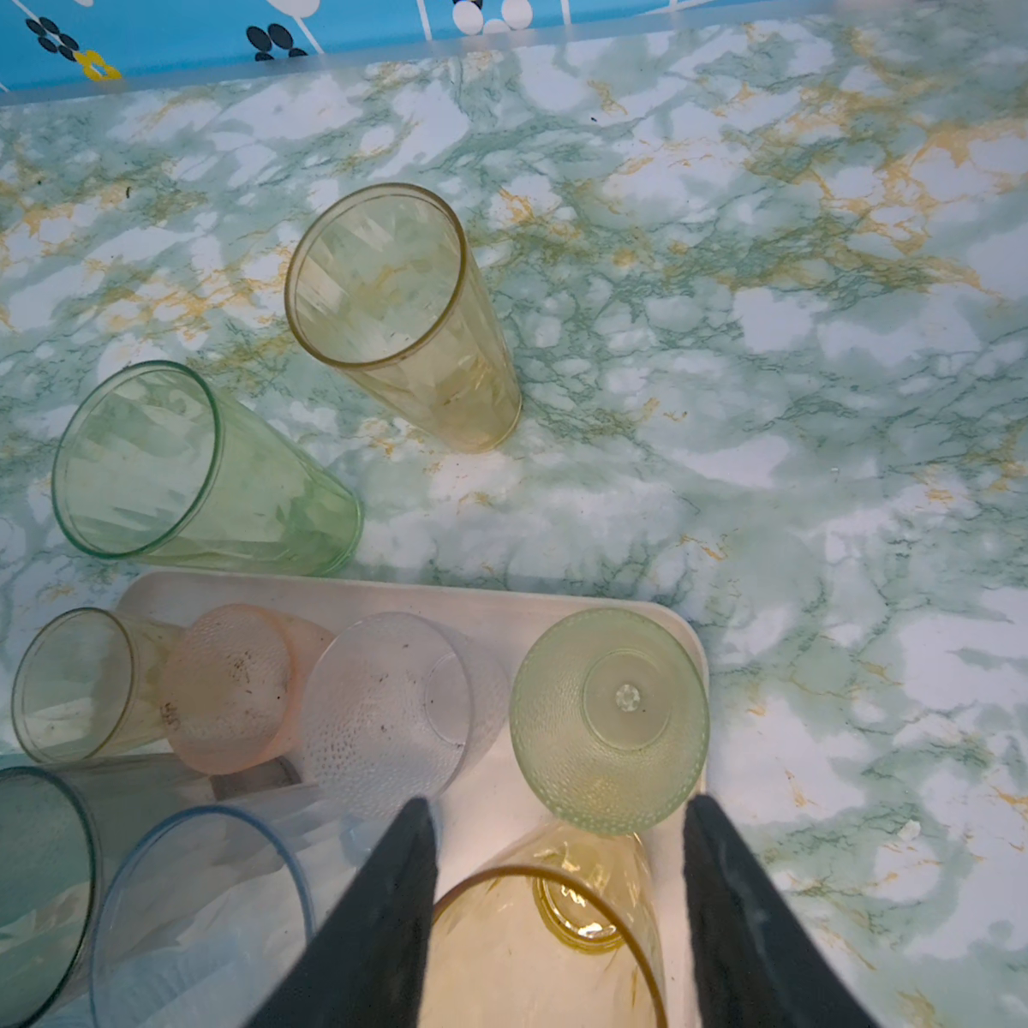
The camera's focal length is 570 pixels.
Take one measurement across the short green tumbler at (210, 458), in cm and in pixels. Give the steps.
True size ≈ 7.2 cm
Opposite edges: (199, 567), (218, 393)
Size in the image = sqrt((218 - 199)^2 + (567 - 393)^2) = 175 px
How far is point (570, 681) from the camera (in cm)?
22.5
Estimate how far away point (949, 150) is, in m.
0.36
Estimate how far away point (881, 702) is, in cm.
29.2
